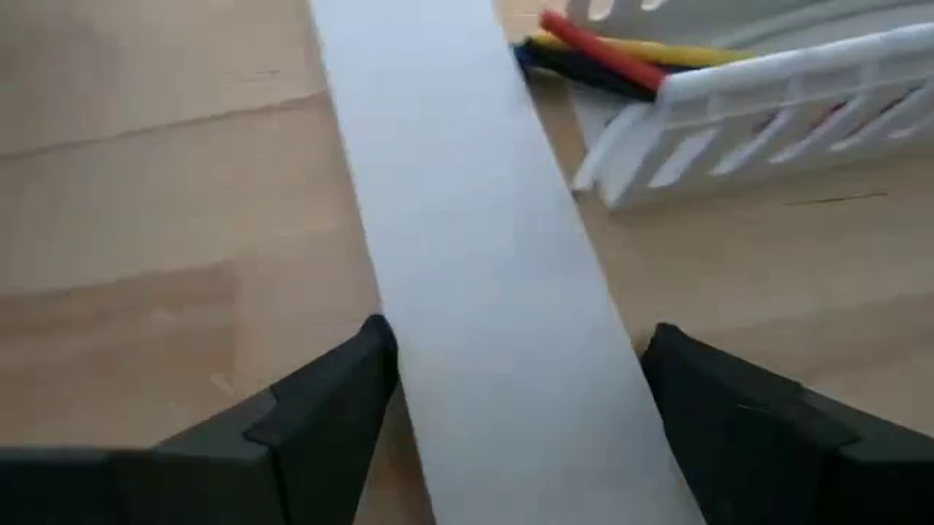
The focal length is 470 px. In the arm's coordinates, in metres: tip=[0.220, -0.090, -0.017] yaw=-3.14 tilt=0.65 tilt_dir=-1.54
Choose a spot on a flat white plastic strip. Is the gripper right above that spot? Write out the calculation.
Flat white plastic strip: at (482, 277)
Where the gripper would land: (514, 348)
Offset right in the image ≈ -0.007 m
Offset up in the image ≈ 0.015 m
Image right, in the arm's axes = (cos(yaw), sin(yaw)) = (cos(-3.14), sin(-3.14)) = (-1.000, -0.002)
Image up, in the arm's axes = (-sin(yaw), cos(yaw)) = (0.002, -1.000)
Move = offset right × image right + offset up × image up = -0.007 × (-1.000, -0.002) + 0.015 × (0.002, -1.000) = (0.007, -0.015) m
Goal = tip + move = (0.220, -0.090) + (0.007, -0.015) = (0.227, -0.105) m
Distance to move = √(0.007² + (-0.015)²) = 0.017 m
Lined up (within 0.02 m)? 0.017 < 0.02, so yes
